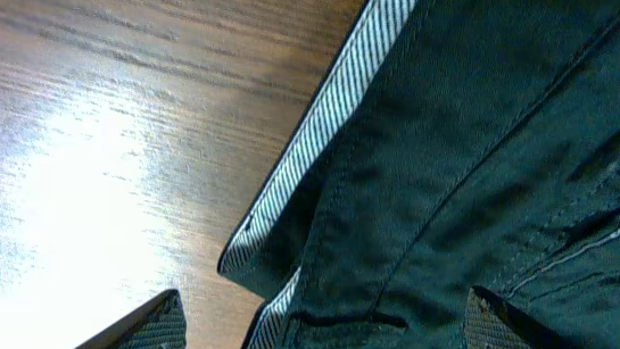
1. Hey, which is nearer the camera, point (519, 191) or point (88, 179)?
Point (519, 191).
2. Point (299, 251) and point (38, 316): distance (meters)?
0.194 meters.
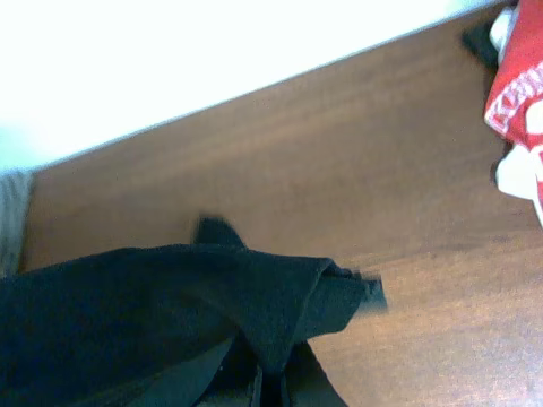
3. Hey, which is nearer the camera, point (501, 331) or point (184, 86)?
Point (501, 331).
4. Point (489, 191) and point (278, 100): distance (meters)?
0.409 meters.
